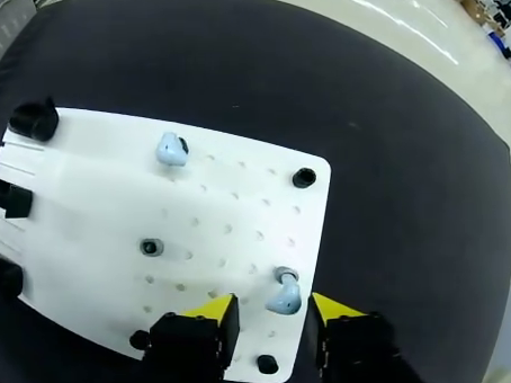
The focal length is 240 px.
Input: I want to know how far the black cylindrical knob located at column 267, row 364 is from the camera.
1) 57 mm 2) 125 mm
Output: 2)
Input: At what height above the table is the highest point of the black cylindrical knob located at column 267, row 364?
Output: 16 mm.
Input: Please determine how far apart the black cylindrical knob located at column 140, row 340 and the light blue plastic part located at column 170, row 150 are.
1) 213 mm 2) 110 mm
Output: 2)
